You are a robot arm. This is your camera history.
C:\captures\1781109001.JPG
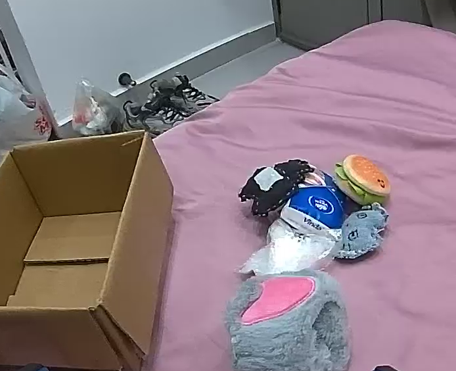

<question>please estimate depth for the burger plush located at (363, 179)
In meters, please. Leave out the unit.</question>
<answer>0.423</answer>
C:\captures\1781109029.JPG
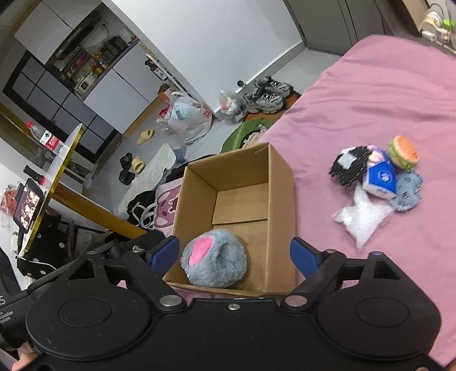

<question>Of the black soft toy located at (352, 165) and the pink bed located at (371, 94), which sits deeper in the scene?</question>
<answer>pink bed</answer>
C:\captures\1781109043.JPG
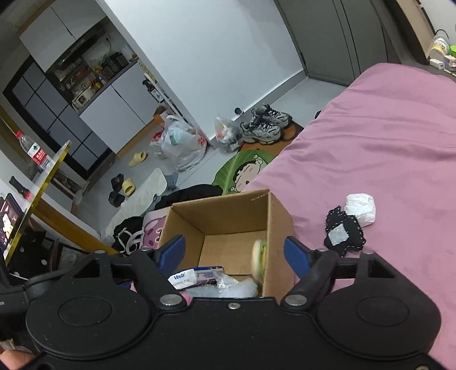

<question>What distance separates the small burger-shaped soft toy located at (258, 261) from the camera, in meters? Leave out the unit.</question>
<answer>0.240</answer>
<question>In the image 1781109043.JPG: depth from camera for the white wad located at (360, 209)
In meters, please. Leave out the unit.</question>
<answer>0.231</answer>
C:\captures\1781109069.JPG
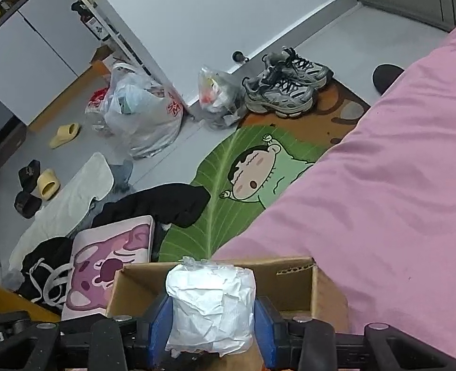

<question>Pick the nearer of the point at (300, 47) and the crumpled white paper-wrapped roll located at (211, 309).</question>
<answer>crumpled white paper-wrapped roll located at (211, 309)</answer>
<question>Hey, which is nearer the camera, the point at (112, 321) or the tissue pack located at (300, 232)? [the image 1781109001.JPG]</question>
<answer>point at (112, 321)</answer>
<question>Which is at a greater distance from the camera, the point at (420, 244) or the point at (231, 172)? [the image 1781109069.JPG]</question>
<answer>point at (231, 172)</answer>
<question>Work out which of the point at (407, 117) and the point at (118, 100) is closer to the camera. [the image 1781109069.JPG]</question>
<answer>point at (407, 117)</answer>
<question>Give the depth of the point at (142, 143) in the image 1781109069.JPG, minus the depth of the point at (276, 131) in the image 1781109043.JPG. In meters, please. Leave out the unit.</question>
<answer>0.165</answer>
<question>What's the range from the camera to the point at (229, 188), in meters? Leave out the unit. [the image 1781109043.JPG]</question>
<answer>1.056</answer>
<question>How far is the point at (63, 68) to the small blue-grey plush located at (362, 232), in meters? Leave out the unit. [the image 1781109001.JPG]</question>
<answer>1.216</answer>
